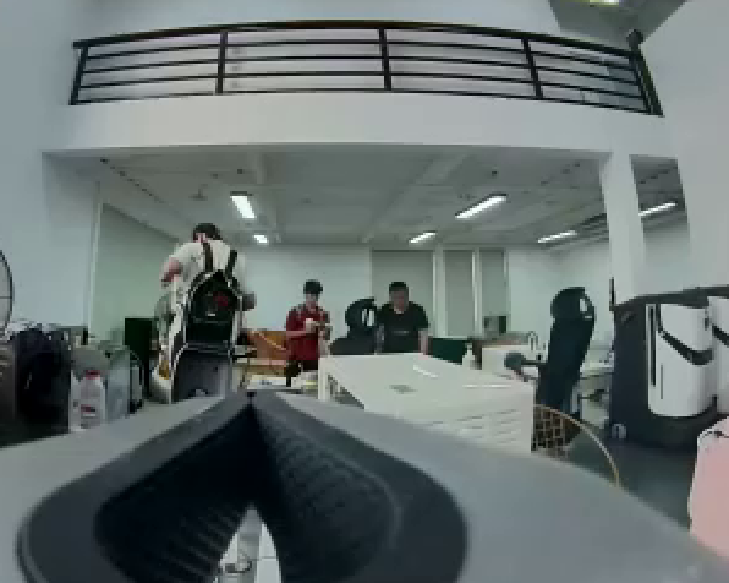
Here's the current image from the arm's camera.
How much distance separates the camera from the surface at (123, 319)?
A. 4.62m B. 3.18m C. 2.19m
A. 4.62m
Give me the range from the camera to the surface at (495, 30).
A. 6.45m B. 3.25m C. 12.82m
B. 3.25m
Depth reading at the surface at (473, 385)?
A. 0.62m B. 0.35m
A. 0.62m
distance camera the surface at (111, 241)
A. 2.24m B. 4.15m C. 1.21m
B. 4.15m
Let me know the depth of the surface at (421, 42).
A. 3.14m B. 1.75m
A. 3.14m
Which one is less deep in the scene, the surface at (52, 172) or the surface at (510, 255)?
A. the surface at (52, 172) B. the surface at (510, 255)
A. the surface at (52, 172)
